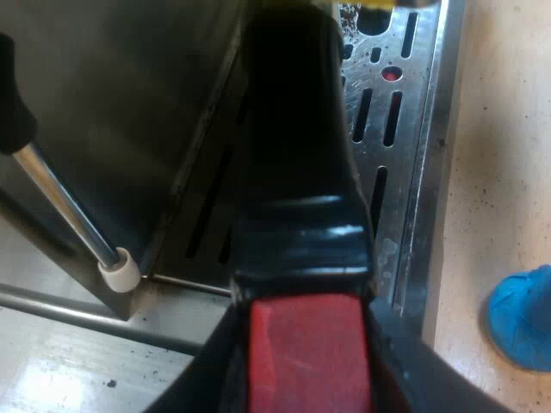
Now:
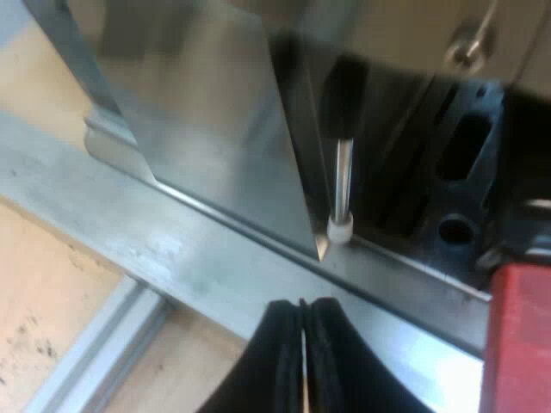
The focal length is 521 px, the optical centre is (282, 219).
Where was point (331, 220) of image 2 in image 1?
[101, 267]
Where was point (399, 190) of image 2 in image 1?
[208, 209]
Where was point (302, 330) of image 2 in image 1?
on the gripper
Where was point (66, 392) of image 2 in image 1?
out of view
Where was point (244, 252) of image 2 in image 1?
[30, 335]
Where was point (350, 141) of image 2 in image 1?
[29, 150]
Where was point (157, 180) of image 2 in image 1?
out of view
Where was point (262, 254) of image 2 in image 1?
[54, 330]
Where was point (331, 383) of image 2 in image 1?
on the gripper
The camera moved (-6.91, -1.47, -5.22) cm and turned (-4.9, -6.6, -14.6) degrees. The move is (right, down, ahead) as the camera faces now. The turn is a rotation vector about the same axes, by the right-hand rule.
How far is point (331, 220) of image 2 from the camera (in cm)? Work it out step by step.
In image 1: (101, 267)
Lens distortion: small
Without the rotation = (101, 267) rotated by (4.9, 6.6, 14.6) degrees = (165, 184)
Disparity in x = 165 - 331 = -166 px
Pixels from centre = 165 - 282 = -117 px
Depth = (focal length * move right - pixels from centre * move ahead) / disparity = (521 * (-6.91) - (-117) * (-5.22)) / (-166) = (-3600.11 - 610.74) / (-166) = -4210.85 / (-166) = 25.4 cm
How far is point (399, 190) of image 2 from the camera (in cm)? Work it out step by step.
In image 1: (208, 209)
Lens distortion: small
Without the rotation = (208, 209) rotated by (4.9, 6.6, 14.6) degrees = (278, 154)
Disparity in x = 278 - 399 = -121 px
Pixels from centre = 278 - 282 = -4 px
Depth = (focal length * move right - pixels from centre * move ahead) / disparity = (521 * (-6.91) - (-4) * (-5.22)) / (-121) = (-3600.11 - 20.88) / (-121) = -3620.99 / (-121) = 29.9 cm
